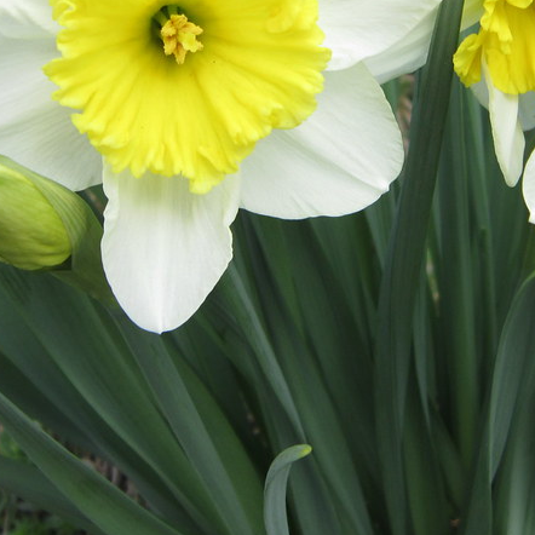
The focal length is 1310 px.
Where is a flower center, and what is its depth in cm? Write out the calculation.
Position in the image: (188, 49)
Edge pixels: (51, 79), (316, 17)
Size in the image = √((316 − 51)² + (79 − 17)²) = 272 px
Real size ≈ 4.6 cm
Depth = focal length × real size ÷ size in the image = 1310 × 4.6 ÷ 272 = 22.2 cm
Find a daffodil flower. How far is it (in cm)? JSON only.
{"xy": [170, 35], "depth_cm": 23.4}
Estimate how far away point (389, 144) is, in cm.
22.5
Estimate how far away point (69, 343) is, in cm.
26.0
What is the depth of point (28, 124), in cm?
22.9
